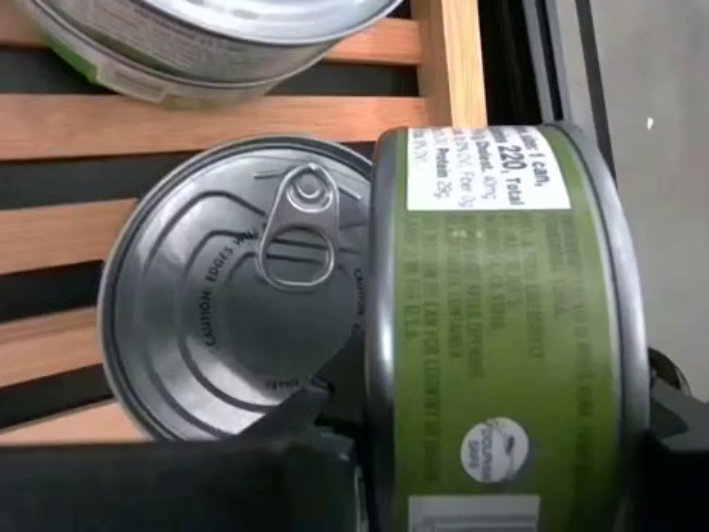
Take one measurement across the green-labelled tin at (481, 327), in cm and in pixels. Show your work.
Real span ≈ 3.8 cm
Opposite edges: (369, 327), (644, 327)
Span in pixels = 644 - 369 = 275 px
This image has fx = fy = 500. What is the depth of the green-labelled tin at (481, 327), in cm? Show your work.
Depth = focal length × real span / span in pixels = 500 × 3.8 / 275 = 6.9 cm
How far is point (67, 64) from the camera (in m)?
0.125
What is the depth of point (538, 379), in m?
0.065
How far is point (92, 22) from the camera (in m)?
0.089
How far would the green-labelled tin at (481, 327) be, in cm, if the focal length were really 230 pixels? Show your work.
Depth = focal length × real span / span in pixels = 230 × 3.8 / 275 = 3.2 cm
